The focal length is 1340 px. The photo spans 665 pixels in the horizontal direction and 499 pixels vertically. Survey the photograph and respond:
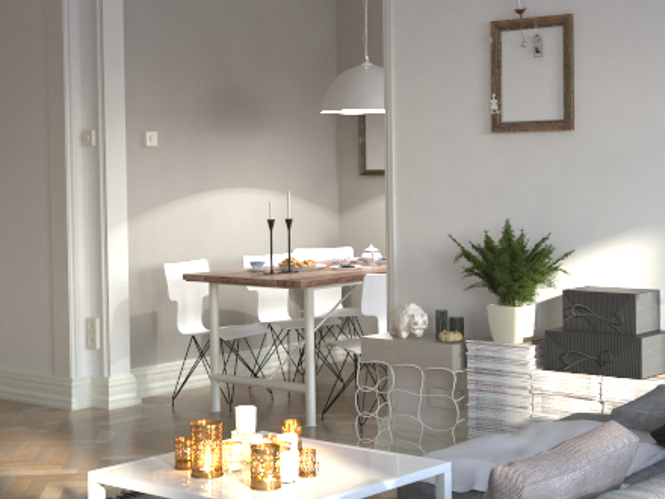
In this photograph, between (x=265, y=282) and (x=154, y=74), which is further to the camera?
(x=154, y=74)

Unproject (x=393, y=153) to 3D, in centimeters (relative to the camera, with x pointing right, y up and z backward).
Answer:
(28, 43, -601)

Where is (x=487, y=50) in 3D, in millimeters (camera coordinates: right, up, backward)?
(657, 843, -5650)

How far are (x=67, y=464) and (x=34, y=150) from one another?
2.20 meters

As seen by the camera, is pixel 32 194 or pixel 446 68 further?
pixel 32 194

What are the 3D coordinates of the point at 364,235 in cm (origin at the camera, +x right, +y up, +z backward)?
(22, 10, -892)

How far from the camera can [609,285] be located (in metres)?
5.33

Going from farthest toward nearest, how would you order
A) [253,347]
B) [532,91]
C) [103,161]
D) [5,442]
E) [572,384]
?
1. [253,347]
2. [103,161]
3. [5,442]
4. [532,91]
5. [572,384]

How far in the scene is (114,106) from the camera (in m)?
7.37

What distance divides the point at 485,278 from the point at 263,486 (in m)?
2.22

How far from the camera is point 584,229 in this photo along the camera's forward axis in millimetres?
5392

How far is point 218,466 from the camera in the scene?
353 cm

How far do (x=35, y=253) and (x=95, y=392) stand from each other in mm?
858

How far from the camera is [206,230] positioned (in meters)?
8.14

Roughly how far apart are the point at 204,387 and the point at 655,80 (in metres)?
3.82

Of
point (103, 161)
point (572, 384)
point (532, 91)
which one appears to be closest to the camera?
point (572, 384)

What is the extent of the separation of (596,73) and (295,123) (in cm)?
363

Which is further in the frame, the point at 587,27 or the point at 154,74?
the point at 154,74

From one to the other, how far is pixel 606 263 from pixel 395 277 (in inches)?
42.5

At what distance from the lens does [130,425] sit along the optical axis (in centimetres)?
690

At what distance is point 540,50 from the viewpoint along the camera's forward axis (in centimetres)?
548

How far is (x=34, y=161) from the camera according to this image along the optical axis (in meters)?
7.53

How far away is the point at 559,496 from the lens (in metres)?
2.32
